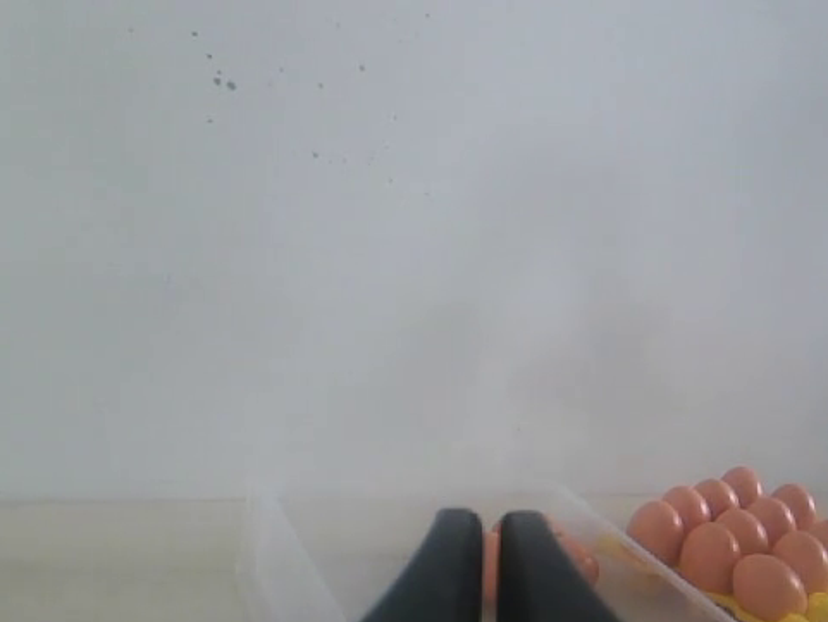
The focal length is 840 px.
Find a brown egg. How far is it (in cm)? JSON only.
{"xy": [768, 586], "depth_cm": 59.3}
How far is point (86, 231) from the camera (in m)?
0.571
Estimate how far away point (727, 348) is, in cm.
76.6
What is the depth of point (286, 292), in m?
0.624
